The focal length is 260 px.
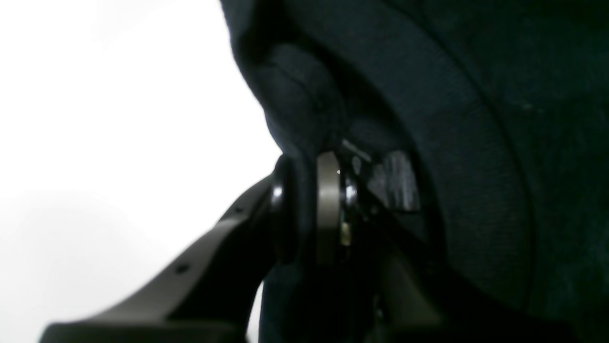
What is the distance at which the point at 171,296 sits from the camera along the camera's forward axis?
0.168 feet

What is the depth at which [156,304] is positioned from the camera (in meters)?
0.049

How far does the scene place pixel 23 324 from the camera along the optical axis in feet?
0.669

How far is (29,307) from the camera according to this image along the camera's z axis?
0.203 meters
